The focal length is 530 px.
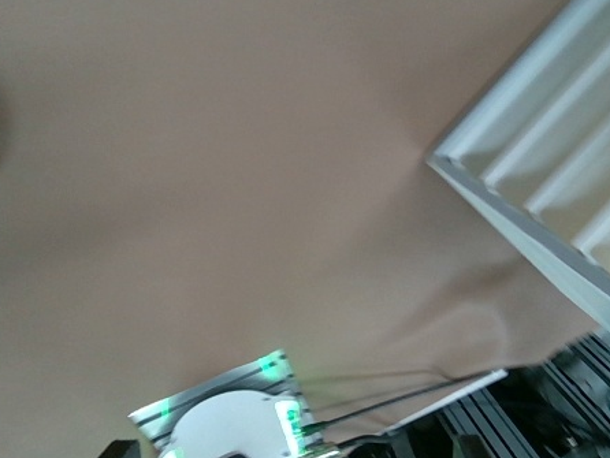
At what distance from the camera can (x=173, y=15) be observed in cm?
43.2

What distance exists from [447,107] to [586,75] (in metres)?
0.134

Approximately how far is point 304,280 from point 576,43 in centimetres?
37.5

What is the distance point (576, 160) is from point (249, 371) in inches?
17.08

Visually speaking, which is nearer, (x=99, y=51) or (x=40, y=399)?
(x=99, y=51)

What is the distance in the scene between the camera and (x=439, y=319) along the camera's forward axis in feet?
2.330

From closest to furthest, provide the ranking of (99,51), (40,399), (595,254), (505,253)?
(595,254)
(99,51)
(40,399)
(505,253)

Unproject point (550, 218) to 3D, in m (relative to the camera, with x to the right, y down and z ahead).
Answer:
(0.206, -0.009, 0.433)

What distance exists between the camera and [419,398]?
0.786 metres

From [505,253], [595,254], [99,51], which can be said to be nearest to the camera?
[595,254]

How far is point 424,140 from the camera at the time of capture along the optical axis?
0.561 m

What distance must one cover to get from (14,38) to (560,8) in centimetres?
49.8

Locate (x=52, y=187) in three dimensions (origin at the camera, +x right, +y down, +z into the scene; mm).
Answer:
(-217, -35, 470)

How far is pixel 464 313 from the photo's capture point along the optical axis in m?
0.722

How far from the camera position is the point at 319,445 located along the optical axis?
0.762 metres

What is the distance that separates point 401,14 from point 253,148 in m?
0.183

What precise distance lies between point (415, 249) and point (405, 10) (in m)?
0.272

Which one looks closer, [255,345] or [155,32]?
[155,32]

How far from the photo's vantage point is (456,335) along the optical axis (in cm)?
74.0

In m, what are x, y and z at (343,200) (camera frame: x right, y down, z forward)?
(0.042, -0.030, 0.568)

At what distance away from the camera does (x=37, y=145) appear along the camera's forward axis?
0.449m

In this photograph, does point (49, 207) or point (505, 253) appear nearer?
point (49, 207)

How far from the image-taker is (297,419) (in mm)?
696
